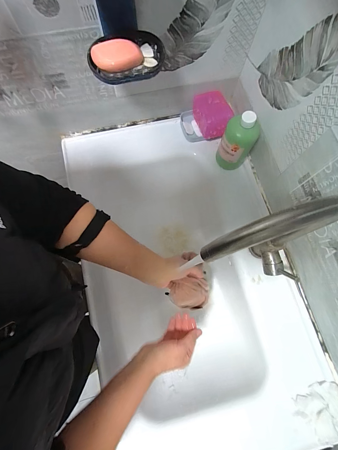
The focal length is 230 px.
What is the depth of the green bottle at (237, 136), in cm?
52.2
